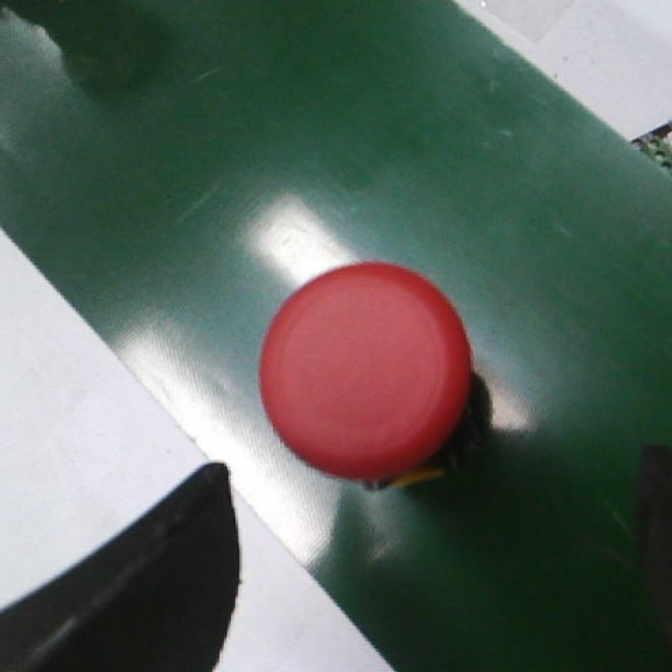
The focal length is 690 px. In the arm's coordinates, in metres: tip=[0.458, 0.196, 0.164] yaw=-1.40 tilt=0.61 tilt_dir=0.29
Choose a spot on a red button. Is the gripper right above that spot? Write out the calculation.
Red button: at (366, 371)
Going straight down, the gripper lands at: (467, 503)
Offset right in the picture ≈ -0.013 m
Offset up in the picture ≈ 0.021 m
Picture right, in the arm's axes = (cos(yaw), sin(yaw)) = (cos(-1.40), sin(-1.40)) = (0.170, -0.985)
Picture up, in the arm's axes = (-sin(yaw), cos(yaw)) = (0.985, 0.170)
Move = offset right * picture right + offset up * picture up = -0.013 * (0.170, -0.985) + 0.021 * (0.985, 0.170) = (0.018, 0.016) m
New position = tip + move = (0.458, 0.196) + (0.018, 0.016) = (0.476, 0.212) m
Length of the move = sqrt(0.018^2 + 0.016^2) = 0.024 m
Lined up (within 0.02 m)? 0.024 >= 0.02, so no
